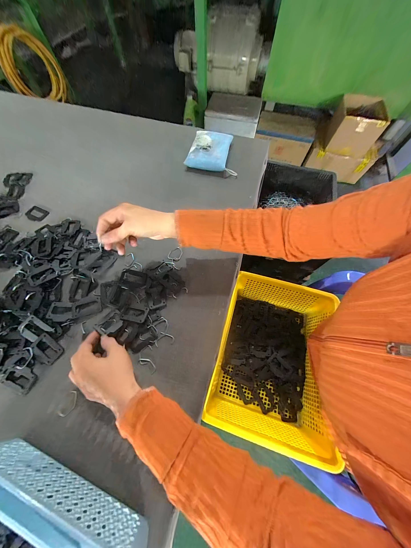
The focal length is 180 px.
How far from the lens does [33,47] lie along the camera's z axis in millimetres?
1174

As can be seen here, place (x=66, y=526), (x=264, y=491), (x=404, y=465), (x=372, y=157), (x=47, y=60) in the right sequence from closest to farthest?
(x=404, y=465) < (x=66, y=526) < (x=264, y=491) < (x=47, y=60) < (x=372, y=157)

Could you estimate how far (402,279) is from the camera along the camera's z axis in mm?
163

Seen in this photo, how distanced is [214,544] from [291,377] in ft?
0.974

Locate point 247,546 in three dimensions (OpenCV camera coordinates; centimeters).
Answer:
(3.9, 25.3, 16.4)

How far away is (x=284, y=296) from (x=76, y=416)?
472mm

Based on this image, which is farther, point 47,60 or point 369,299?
point 47,60

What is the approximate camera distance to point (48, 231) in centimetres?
41.7

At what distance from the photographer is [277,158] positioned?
1639 millimetres

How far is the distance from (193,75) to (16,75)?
1.252 metres

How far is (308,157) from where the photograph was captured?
1580mm

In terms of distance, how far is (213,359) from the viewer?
0.325 metres

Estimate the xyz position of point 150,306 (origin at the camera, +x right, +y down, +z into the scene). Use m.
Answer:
(-0.109, 0.063, 0.349)

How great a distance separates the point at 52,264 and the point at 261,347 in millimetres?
511

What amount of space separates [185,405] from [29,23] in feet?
7.898

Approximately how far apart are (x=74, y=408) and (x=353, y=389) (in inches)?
15.63

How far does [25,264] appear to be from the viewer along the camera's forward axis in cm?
37.2

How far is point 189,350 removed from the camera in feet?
1.070

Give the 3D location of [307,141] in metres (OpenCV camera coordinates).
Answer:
(0.858, -1.109, 1.481)

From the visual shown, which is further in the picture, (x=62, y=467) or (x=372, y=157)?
(x=372, y=157)

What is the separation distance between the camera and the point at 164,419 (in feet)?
0.728

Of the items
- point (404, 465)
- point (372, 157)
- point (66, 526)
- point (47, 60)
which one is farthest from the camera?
point (372, 157)

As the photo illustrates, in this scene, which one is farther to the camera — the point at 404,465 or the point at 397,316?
the point at 397,316
